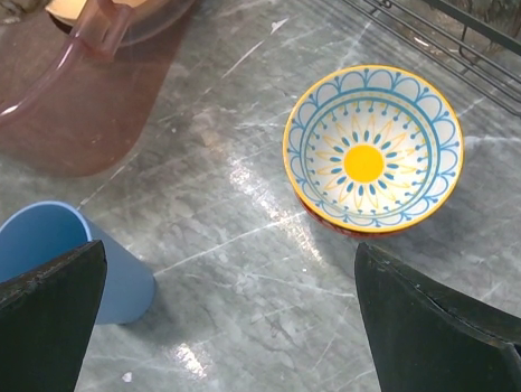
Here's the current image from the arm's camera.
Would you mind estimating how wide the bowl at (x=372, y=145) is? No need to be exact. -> roughly 123 mm
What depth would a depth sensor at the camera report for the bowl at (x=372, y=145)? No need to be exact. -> roughly 352 mm
